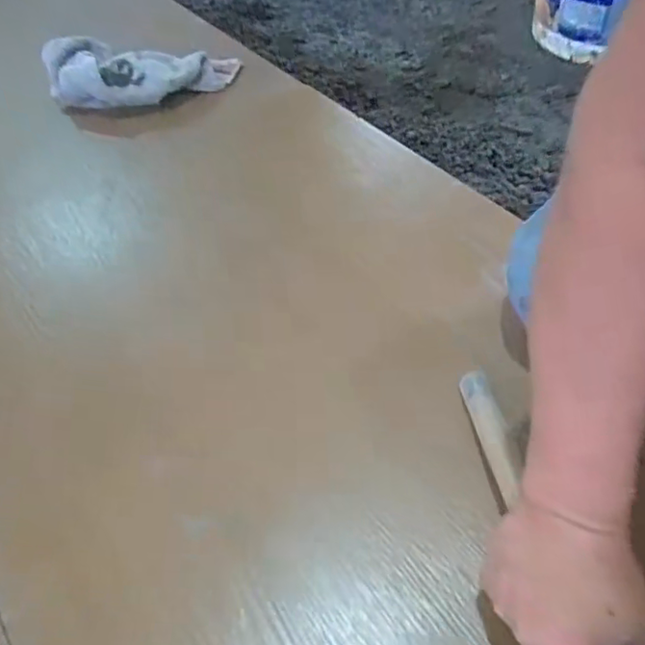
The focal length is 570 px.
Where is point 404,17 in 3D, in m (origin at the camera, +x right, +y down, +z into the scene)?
(0.160, -0.593, 1.106)

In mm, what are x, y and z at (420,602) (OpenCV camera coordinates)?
(71, 202, 410)

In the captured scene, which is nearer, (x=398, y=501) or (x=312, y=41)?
(x=398, y=501)

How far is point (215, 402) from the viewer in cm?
51.0

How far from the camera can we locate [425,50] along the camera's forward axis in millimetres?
1021

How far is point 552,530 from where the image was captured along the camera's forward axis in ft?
1.112

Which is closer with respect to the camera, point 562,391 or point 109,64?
point 562,391

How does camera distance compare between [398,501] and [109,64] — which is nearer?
[398,501]

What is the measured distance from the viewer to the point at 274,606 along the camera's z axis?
1.355ft

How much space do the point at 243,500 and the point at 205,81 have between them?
0.625 meters

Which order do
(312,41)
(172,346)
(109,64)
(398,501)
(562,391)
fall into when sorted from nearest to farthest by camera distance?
(562,391) < (398,501) < (172,346) < (109,64) < (312,41)

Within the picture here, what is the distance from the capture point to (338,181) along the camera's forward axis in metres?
0.696

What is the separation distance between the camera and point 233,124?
75.5 cm

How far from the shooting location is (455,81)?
0.932 m

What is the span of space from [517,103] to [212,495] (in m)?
0.768

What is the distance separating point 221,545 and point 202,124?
0.550 m

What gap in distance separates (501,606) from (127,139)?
707 millimetres

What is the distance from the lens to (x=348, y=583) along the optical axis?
42.2 cm

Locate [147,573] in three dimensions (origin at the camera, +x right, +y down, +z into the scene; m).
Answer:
(-0.130, 0.186, 0.422)

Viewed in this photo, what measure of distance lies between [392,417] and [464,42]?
0.836 m

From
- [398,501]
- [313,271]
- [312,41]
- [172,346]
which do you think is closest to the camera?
[398,501]

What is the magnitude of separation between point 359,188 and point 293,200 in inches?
3.27

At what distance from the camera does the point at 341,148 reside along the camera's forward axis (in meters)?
0.724
